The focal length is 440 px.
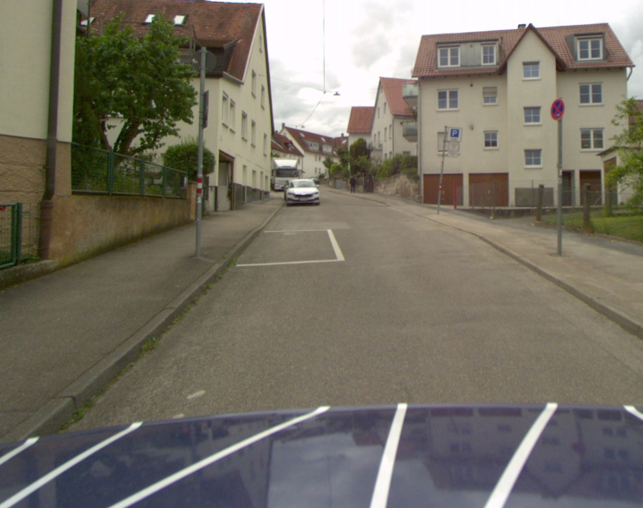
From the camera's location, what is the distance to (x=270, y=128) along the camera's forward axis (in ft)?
103

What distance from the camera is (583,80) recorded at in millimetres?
22959

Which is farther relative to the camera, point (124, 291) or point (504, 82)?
point (504, 82)

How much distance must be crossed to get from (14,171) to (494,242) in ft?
32.4

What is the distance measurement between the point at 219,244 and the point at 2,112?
5173mm

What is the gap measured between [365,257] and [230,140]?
1380 centimetres

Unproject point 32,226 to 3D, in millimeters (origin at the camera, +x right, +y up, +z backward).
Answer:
(-3689, 429, -6694)

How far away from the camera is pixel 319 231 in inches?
541

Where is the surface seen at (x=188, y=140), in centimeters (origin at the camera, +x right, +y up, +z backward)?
(-522, 473, -1906)

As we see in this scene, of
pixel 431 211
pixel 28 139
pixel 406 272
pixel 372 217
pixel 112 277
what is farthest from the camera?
pixel 431 211

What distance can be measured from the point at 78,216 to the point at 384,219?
1153 centimetres

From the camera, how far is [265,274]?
8.18 m

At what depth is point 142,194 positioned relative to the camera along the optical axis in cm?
1054

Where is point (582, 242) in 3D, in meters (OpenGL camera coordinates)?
(6.46, 0.22, -9.99)

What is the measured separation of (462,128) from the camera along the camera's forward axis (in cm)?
2583

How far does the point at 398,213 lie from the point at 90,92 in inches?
584

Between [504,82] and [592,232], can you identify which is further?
[504,82]

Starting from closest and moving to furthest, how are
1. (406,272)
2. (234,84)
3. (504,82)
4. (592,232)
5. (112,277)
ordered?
(112,277) < (406,272) < (592,232) < (234,84) < (504,82)

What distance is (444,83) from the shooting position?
2597 centimetres

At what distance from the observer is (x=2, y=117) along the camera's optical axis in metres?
6.28

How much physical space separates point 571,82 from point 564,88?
515 millimetres

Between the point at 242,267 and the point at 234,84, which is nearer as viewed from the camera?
the point at 242,267

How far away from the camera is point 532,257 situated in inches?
348
